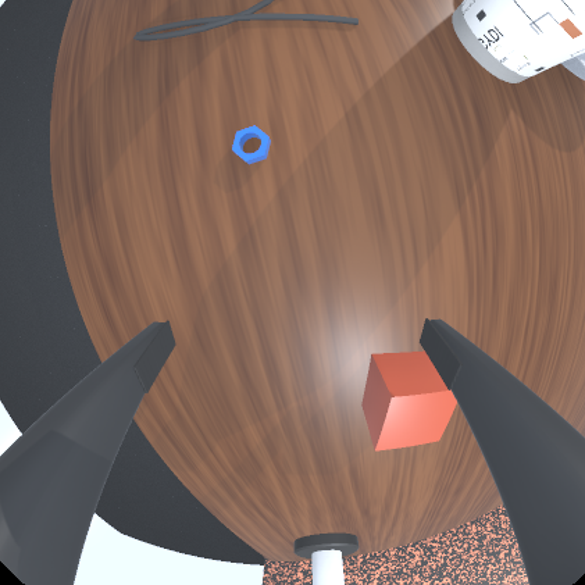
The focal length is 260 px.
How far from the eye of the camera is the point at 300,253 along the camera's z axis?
0.418ft

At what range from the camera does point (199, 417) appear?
0.541 ft

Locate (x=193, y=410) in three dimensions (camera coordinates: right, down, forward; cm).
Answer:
(-7.1, 8.5, 16.3)

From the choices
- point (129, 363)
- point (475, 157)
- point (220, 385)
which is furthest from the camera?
point (220, 385)

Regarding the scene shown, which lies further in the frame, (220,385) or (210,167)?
(220,385)

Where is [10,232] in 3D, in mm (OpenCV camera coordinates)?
(-1907, -346, 941)

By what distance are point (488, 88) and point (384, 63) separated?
7.4cm

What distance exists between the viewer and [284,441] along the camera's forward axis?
0.168 metres

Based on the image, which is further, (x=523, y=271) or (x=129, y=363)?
(x=523, y=271)

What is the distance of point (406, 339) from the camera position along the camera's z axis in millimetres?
140

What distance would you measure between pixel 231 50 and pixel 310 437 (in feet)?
0.825

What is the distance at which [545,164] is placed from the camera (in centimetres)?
10.1

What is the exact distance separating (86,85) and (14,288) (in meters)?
2.073

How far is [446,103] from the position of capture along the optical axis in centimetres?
9.8

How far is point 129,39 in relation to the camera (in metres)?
0.086

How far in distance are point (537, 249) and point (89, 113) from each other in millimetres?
320

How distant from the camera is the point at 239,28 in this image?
0.289 ft
